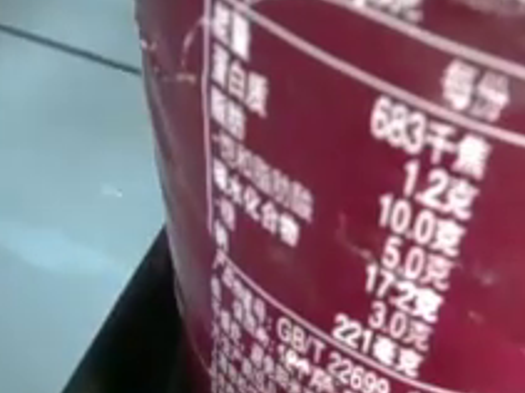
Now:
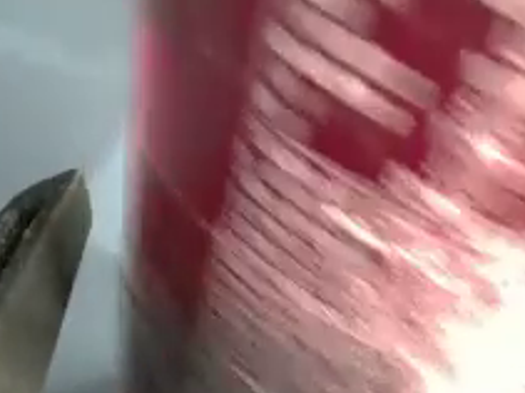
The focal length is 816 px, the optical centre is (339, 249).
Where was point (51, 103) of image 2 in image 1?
[103, 301]
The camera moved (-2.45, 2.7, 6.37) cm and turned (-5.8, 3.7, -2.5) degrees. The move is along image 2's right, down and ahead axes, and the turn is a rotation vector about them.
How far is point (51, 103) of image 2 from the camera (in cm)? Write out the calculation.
Same point in image 1: (103, 301)
Lens distortion: small
Without the rotation = (103, 301) rotated by (5.8, -3.7, 2.5) degrees = (45, 207)
Disparity in y = 207 - 103 = 104 px
Pixels from centre = 207 - 249 = -42 px
Depth = (focal length * move down - pixels from centre * move ahead) / disparity = (816 * 2.7 - (-42) * 6.37) / 104 = (2203.2 - (-267.54)) / 104 = 2470.74 / 104 = 23.8 cm
